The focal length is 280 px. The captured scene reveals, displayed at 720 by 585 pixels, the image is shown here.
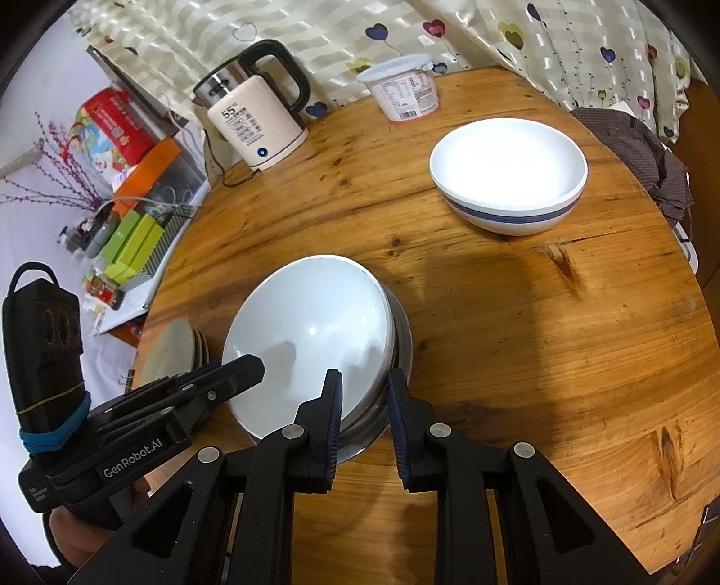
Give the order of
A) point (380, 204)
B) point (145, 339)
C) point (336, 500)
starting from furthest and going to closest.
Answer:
point (145, 339) → point (380, 204) → point (336, 500)

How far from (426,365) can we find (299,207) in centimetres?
26.0

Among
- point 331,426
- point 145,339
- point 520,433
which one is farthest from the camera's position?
point 145,339

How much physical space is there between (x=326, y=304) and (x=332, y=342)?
0.025 meters

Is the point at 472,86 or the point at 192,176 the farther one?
the point at 192,176

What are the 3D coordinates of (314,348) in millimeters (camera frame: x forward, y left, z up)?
(185, 30, -29)

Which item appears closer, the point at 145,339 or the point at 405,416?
the point at 405,416

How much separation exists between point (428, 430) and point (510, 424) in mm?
87

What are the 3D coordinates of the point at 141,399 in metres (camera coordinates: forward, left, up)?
(0.132, 0.144, -0.062)

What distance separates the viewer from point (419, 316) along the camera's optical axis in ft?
0.619

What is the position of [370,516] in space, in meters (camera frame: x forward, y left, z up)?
(0.134, -0.007, -0.130)

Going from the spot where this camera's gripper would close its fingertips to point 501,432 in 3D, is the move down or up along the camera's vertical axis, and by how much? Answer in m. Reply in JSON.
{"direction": "down", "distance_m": 0.035}

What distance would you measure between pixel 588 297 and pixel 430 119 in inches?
12.70

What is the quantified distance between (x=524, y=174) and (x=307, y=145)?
0.417 m

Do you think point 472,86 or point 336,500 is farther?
point 472,86

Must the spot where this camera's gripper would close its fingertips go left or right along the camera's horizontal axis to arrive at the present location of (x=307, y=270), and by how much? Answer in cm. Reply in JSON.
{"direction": "left", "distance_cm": 3.4}

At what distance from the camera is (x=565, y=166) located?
13.6 centimetres

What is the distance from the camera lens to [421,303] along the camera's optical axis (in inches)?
7.60

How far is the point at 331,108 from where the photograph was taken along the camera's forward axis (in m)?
0.517

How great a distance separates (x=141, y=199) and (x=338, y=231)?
2.230 feet

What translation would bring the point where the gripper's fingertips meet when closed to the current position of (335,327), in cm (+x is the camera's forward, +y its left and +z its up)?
(4.9, 1.6, 2.2)

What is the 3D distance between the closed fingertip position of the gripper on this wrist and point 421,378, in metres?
0.055

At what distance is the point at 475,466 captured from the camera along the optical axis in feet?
0.193

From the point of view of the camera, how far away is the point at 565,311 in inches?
5.56

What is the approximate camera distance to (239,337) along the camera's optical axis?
0.575 ft

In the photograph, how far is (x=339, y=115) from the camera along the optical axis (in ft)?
1.567

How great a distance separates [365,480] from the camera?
0.148 m
